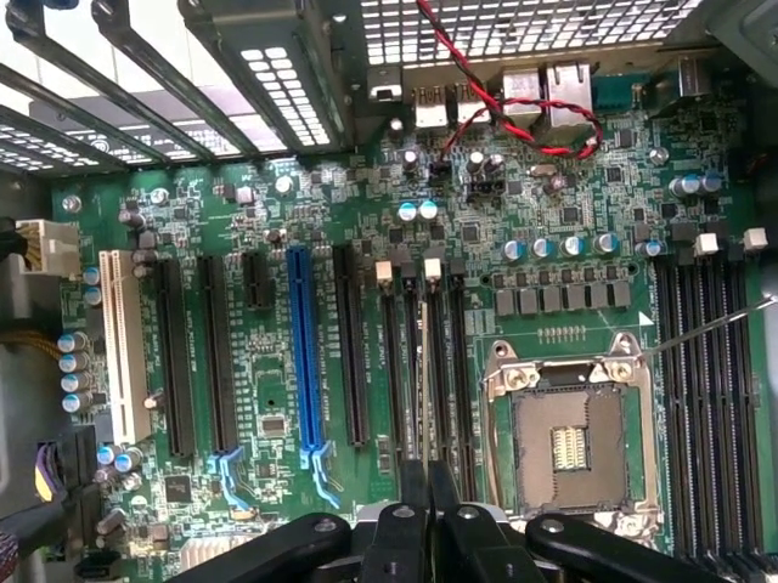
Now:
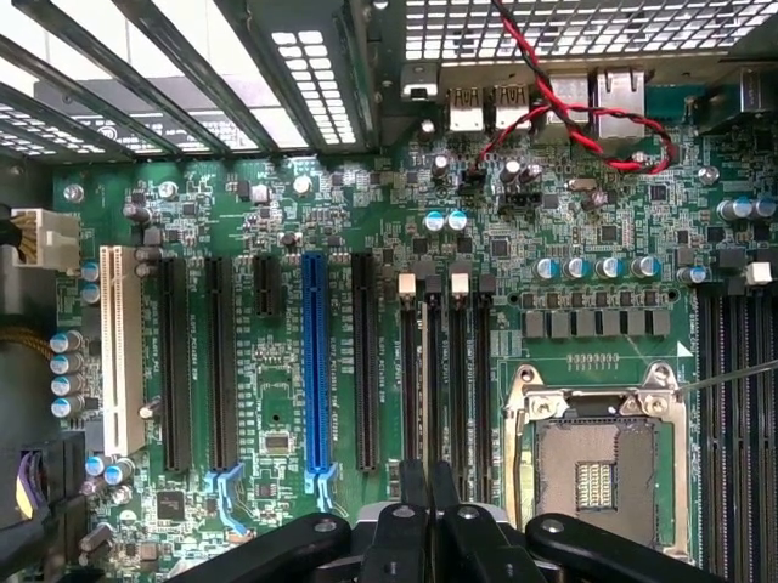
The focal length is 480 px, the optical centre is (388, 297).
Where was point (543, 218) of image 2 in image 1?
[509, 203]
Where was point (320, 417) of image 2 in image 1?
[311, 399]
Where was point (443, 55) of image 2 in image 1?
[403, 58]
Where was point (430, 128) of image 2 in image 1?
[399, 125]
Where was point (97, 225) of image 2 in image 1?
[95, 232]
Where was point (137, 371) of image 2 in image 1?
[140, 365]
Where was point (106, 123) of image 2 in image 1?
[98, 137]
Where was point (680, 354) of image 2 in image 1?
[642, 322]
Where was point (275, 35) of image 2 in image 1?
[244, 53]
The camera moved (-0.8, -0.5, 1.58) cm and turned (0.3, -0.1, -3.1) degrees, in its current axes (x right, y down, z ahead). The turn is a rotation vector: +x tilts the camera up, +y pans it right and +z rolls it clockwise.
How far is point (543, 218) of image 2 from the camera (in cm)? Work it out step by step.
Match in image 1: (509, 203)
Lens distortion: small
With the camera's turn undone = (509, 203) rotated by (-0.3, 0.1, 3.1) degrees = (515, 212)
Parallax in x = 515 - 543 = -28 px
Pixels from centre = 515 - 388 = 127 px
Depth = (focal length * move right - pixels from centre * move ahead) / parallax = (480 * (-0.8) - 127 * 1.58) / (-28) = (-384 - 200.66) / (-28) = -584.66 / (-28) = 20.9 cm
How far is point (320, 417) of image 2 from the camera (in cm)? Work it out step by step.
Match in image 1: (311, 399)
Lens distortion: small
With the camera's turn undone = (311, 399) rotated by (-0.3, 0.1, 3.1) degrees = (306, 397)
Parallax in y = 397 - 417 = -20 px
Pixels from centre = 397 - 297 = 100 px
Depth = (focal length * move down - pixels from centre * move ahead) / parallax = (480 * (-0.5) - 100 * 1.58) / (-20) = (-240 - 158) / (-20) = -398 / (-20) = 19.9 cm
